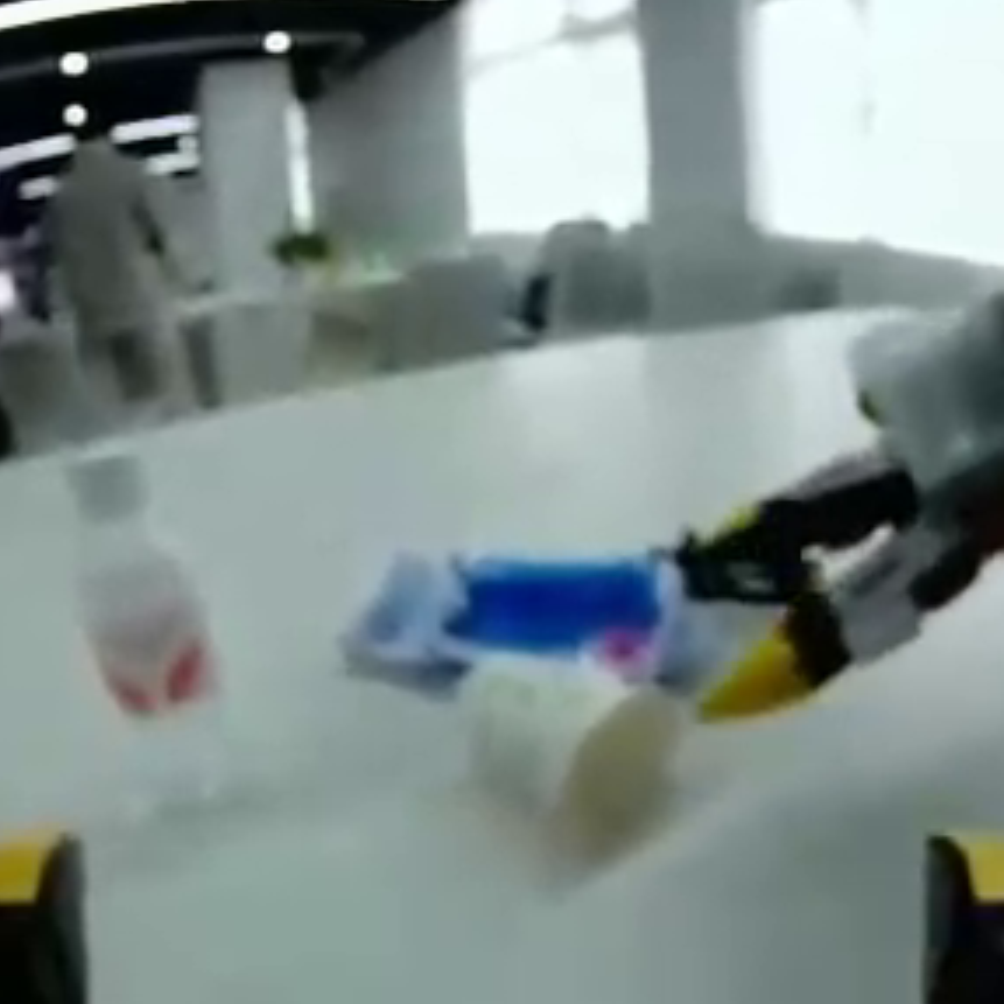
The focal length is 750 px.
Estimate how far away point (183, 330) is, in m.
2.67
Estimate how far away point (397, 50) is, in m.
4.84
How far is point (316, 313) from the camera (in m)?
3.33
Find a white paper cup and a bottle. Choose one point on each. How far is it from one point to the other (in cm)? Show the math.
White paper cup: at (571, 739), depth: about 28.6 cm
Bottle: at (141, 610), depth: about 28.6 cm
Difference in the image plane: about 18.5 cm
Depth difference = 28.6 - 28.6 = 0.0 cm
Straight-line distance = sqrt(difference in the image plane^2 + depth difference^2) = sqrt(18.5^2 + 0.0^2) = 18.5 cm
